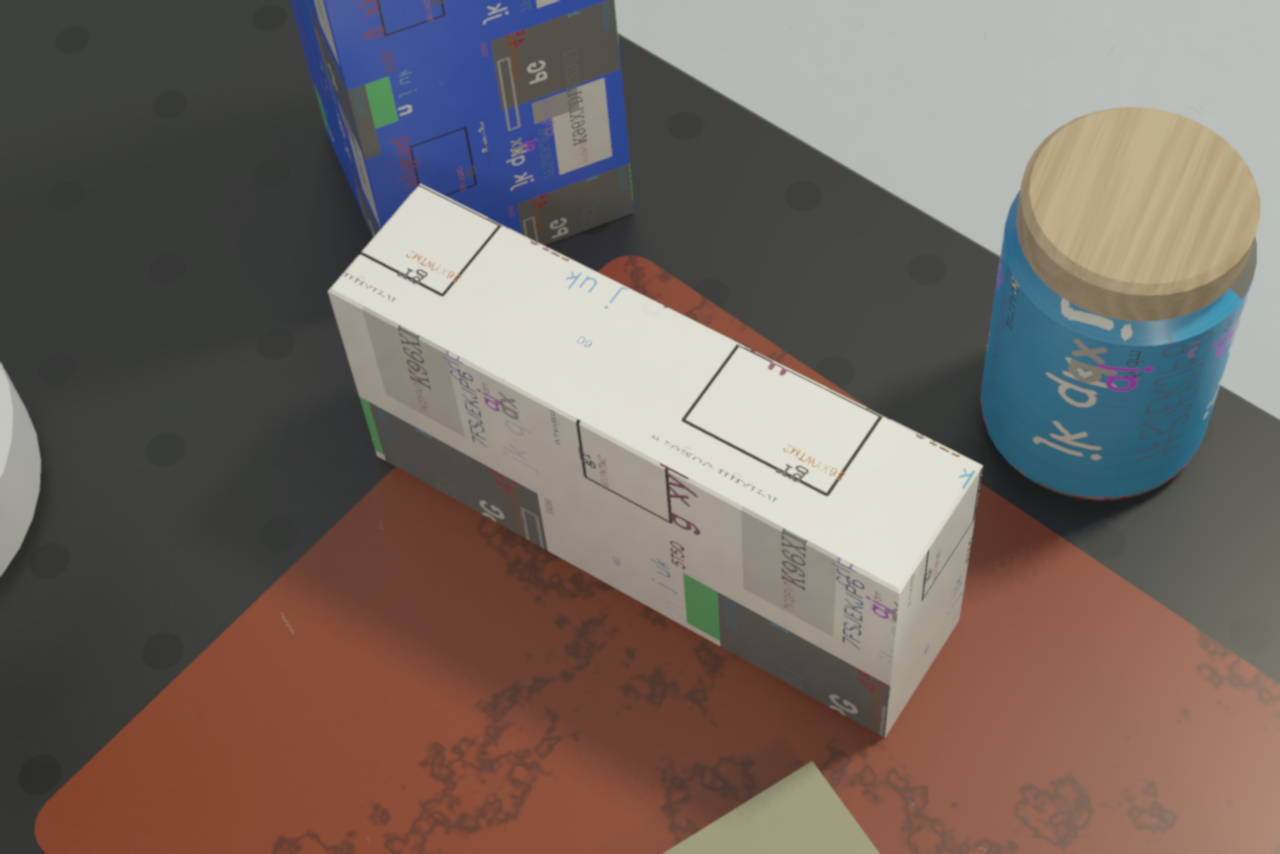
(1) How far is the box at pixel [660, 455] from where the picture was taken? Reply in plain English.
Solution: From the viewpoint of this photo, the box at pixel [660, 455] is 53.2 centimetres away.
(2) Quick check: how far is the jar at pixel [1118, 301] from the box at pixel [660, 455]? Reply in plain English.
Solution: The direct distance between the jar at pixel [1118, 301] and the box at pixel [660, 455] works out to 11.6 centimetres.
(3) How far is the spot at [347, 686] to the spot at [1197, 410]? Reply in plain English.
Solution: The straight-line distance between the spot at [347, 686] and the spot at [1197, 410] is 23.8 centimetres.
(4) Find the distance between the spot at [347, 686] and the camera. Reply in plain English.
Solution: The spot at [347, 686] has a depth from the camera of 59.6 centimetres.
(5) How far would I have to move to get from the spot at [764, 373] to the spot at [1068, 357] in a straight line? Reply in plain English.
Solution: The spot at [764, 373] and the spot at [1068, 357] are 7.8 centimetres apart.
